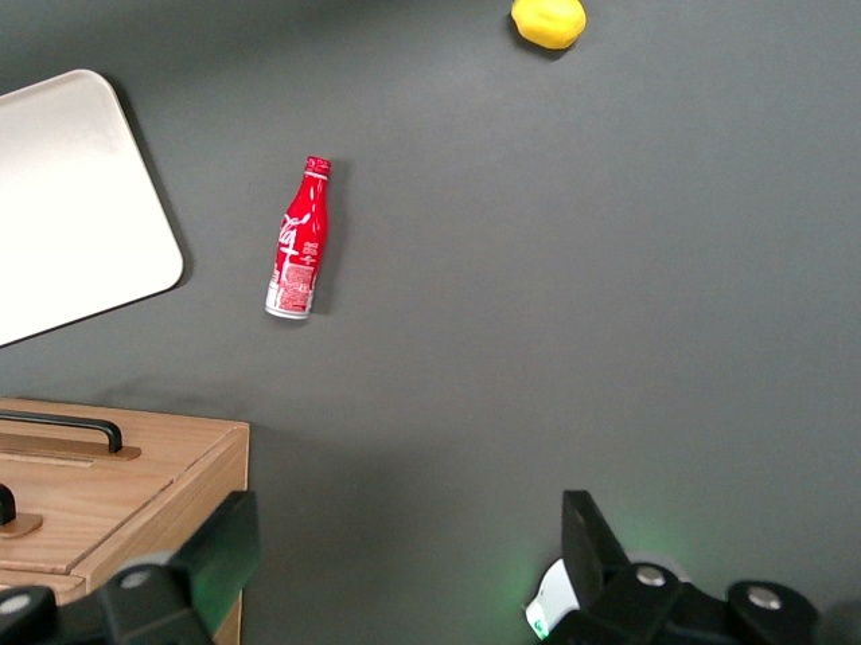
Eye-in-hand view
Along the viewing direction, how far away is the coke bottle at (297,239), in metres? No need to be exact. 0.59 metres.
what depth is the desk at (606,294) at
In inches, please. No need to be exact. 25 inches.
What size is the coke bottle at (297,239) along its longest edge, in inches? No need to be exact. 7 inches.
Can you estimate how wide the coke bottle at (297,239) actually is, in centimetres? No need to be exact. 5 centimetres.
